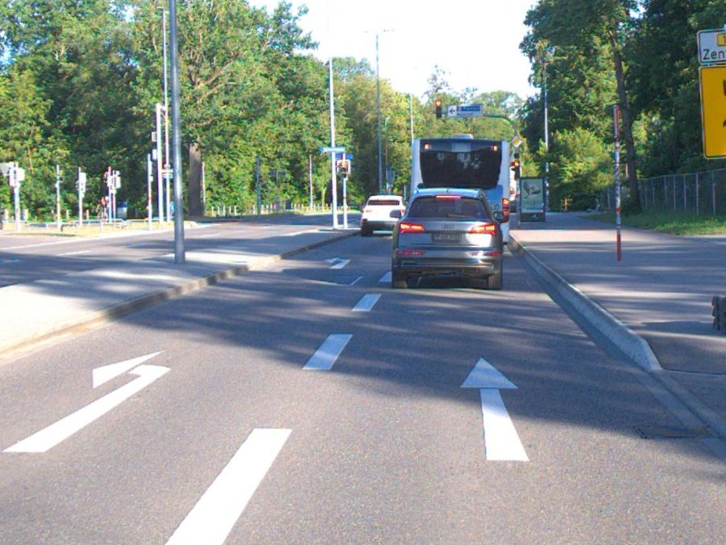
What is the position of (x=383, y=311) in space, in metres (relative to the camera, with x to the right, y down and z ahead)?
(0.28, 0.49, 17.49)

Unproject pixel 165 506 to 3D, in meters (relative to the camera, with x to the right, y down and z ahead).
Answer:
(-0.98, 1.11, 6.66)

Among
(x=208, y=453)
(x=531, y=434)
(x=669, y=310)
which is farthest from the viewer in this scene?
(x=669, y=310)

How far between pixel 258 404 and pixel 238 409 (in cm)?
34

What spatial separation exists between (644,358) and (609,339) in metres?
1.20

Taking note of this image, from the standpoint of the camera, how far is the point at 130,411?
369 inches

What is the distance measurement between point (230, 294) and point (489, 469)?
1310 centimetres

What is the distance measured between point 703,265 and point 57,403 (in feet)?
51.1

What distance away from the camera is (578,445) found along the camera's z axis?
8073 millimetres

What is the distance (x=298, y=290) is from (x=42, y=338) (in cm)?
781

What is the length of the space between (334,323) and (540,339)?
278cm

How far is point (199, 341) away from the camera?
13.8 metres

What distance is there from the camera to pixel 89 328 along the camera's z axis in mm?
14961

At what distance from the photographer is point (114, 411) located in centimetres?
935

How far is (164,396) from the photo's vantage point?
10.1m

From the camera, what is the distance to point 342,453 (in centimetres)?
796

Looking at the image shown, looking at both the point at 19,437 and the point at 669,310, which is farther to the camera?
the point at 669,310

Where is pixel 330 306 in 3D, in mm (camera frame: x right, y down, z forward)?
(-451, 441, 18053)

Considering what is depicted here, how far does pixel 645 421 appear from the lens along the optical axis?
9.14 meters

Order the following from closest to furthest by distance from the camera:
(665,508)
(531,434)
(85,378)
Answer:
(665,508), (531,434), (85,378)

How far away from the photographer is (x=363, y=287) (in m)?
22.0

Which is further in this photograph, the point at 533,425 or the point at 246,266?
the point at 246,266
